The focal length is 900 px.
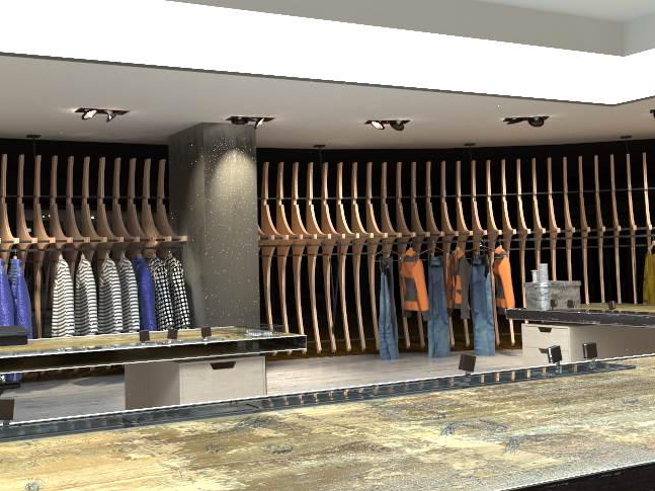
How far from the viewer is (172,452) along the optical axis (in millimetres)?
2287

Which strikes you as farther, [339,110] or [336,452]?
[339,110]

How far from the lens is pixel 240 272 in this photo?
9894 mm

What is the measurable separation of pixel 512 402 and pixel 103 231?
815cm

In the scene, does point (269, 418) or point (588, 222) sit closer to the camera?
point (269, 418)

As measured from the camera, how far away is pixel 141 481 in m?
1.99

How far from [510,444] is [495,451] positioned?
8cm

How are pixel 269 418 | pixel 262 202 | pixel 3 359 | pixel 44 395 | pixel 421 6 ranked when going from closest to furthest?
pixel 269 418 < pixel 421 6 < pixel 3 359 < pixel 44 395 < pixel 262 202

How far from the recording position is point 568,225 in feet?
38.0

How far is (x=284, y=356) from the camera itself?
11.9 metres

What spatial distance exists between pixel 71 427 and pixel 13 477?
0.55 meters

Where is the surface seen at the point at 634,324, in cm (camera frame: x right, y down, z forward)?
(230, 59, 678)

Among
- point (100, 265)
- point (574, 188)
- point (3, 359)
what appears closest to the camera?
point (3, 359)

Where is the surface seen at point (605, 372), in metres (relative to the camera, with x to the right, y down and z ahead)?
(1.10, 0.50, 3.58)

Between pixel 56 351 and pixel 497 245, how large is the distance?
2189 centimetres

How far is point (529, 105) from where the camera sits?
30.5 ft

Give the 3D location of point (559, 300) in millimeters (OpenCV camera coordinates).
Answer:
(2025, 474, 7886)

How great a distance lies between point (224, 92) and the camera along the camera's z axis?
8.10 meters

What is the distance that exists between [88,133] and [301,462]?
878 cm

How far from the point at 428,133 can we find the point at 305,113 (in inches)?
89.0

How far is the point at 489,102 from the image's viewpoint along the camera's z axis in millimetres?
9036

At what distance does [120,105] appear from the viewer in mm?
8614

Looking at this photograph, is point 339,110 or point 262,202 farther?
point 262,202
